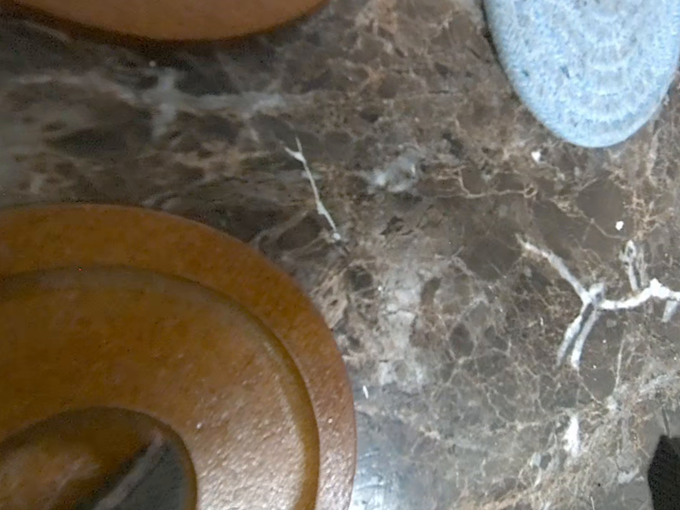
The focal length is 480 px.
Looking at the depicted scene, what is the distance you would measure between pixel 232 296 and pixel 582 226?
12.6 centimetres

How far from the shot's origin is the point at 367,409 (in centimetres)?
13.3

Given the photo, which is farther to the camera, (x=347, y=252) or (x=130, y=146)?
(x=347, y=252)

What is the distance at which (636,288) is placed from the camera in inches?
7.17

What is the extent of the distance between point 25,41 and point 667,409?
255 mm

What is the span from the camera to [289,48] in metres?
0.110

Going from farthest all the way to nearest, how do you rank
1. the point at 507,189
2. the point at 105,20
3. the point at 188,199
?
the point at 507,189 → the point at 188,199 → the point at 105,20

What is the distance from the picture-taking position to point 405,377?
0.137 meters

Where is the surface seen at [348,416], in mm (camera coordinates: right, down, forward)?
(3, 35, 120)

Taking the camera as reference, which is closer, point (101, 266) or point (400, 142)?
point (101, 266)

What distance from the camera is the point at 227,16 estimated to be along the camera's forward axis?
3.65 inches

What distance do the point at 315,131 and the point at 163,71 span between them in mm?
34

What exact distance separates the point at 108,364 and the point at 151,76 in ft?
0.171

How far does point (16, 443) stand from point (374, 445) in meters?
0.078

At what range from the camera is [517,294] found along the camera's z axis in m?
0.152

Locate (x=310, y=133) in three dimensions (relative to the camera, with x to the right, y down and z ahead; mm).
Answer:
(-7, -28, 115)

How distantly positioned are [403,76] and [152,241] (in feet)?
0.236

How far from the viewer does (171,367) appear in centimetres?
10.2

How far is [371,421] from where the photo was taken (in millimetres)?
135

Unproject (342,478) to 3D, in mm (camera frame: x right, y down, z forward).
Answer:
(2, 50, 123)

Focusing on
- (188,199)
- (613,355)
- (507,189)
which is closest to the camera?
(188,199)

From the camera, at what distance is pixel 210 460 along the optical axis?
0.110 metres

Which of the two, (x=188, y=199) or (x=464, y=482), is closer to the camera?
(x=188, y=199)
